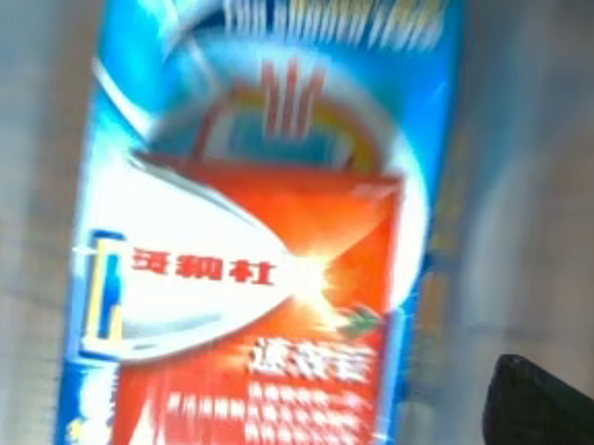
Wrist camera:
1. Compute the depth of the point at x=446, y=380 in camera coordinates.
Approximately 244 mm
2. Which of the two, the point at x=543, y=81 or the point at x=104, y=343, is further from the camera?
The point at x=543, y=81
3. What distance is the point at x=384, y=380 from the camera at?
Approximately 207 mm
4. What distance separates the point at x=349, y=275 from the camera?
Approximately 201 mm
5. Estimate how far from the lens the point at x=335, y=25 is.
Approximately 194 mm
6. Determine the distance from the point at x=335, y=25 to the point at x=446, y=380.
Approximately 128 mm
7. distance camera the point at x=60, y=56
Approximately 217 mm
8. How far do you reckon the point at x=104, y=343 is from the point at x=384, y=380?
Approximately 83 mm
